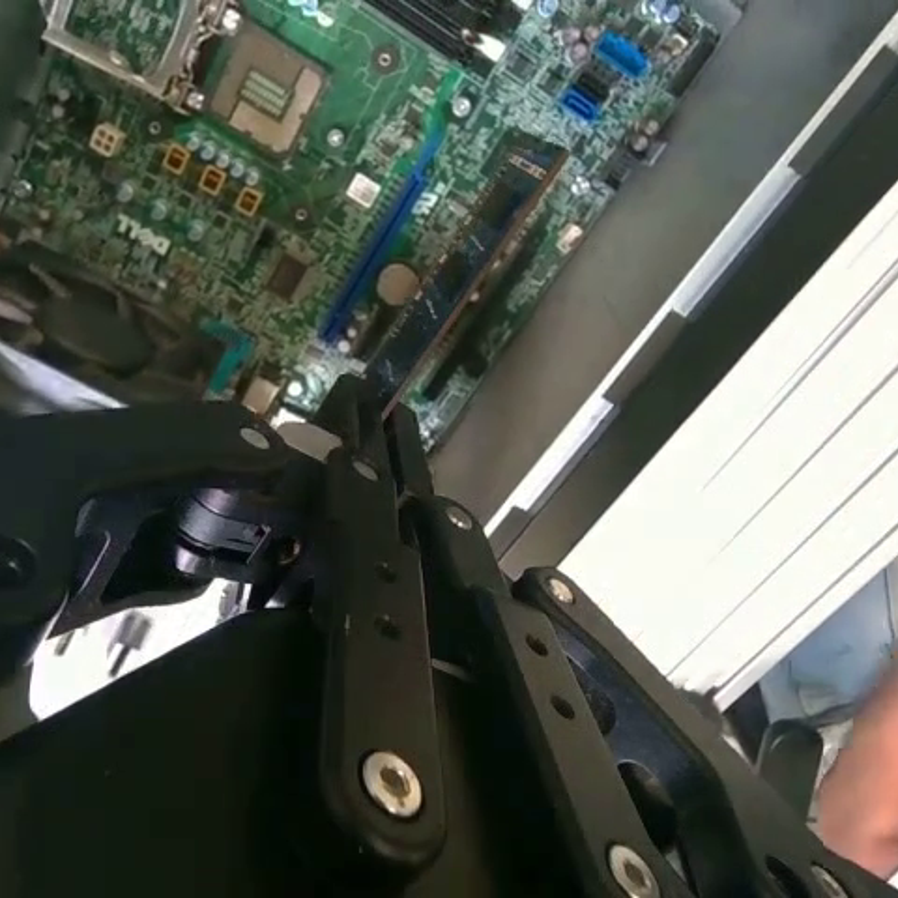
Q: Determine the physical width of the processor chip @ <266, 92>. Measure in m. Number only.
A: 0.040
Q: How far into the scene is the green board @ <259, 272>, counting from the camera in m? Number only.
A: 0.361
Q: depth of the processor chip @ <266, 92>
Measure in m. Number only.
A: 0.324
